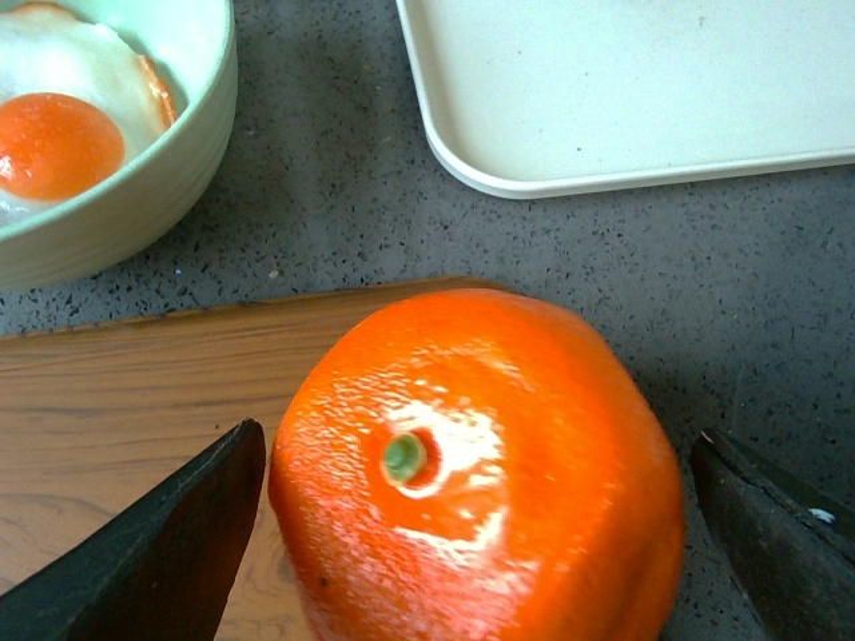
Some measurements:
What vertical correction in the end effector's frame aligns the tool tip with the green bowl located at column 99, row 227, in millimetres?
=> up by 28 millimetres
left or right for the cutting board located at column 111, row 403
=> left
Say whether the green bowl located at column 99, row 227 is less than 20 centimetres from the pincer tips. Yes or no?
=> yes
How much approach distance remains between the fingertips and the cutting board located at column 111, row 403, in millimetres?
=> roughly 32 millimetres
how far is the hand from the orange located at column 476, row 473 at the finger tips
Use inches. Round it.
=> roughly 1 inch
